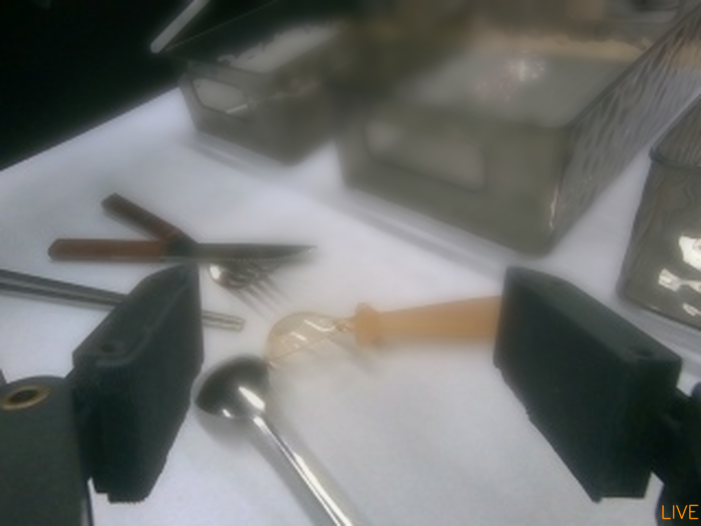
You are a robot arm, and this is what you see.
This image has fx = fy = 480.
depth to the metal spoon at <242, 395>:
0.213 m.
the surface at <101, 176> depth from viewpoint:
0.416 m.
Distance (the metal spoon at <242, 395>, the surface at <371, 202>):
0.164 m.
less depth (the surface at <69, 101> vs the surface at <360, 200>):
The surface at <360, 200>.
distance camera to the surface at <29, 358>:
0.262 m.
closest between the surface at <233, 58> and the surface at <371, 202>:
The surface at <371, 202>.
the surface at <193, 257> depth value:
0.300 m.
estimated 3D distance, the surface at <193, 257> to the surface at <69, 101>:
1.129 m.
